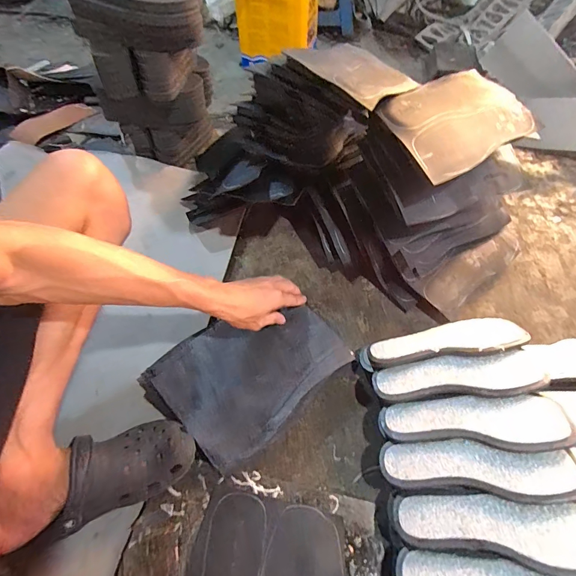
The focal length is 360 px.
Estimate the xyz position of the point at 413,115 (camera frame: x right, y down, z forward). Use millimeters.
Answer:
(196, -269, 564)

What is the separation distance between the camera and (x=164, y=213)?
84.3 centimetres

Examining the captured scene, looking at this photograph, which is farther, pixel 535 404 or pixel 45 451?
pixel 535 404

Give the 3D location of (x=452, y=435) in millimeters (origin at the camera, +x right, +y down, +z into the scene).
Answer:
(228, 204, 499)

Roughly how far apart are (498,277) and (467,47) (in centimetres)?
102.8

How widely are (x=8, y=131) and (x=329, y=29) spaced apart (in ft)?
3.98

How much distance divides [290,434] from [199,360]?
0.19 metres

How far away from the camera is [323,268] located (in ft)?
2.54

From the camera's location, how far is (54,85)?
3.664ft

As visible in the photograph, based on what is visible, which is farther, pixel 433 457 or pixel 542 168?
pixel 542 168

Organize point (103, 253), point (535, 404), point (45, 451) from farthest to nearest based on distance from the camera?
point (535, 404), point (45, 451), point (103, 253)

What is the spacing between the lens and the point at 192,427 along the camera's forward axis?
0.54 meters

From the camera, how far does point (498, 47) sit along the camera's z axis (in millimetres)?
1173

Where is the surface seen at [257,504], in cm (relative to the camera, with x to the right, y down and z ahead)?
(-4.1, 29.0, 48.2)

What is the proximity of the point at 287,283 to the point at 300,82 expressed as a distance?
31.2cm

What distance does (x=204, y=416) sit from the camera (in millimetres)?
550

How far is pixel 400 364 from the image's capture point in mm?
579

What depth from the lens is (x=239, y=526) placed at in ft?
1.54

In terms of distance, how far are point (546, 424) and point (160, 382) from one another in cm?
55.4

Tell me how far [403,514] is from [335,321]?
1.074ft

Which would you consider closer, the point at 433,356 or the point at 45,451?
the point at 45,451

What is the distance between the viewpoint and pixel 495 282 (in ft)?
2.42

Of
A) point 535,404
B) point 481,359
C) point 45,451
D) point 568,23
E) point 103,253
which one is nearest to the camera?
point 103,253
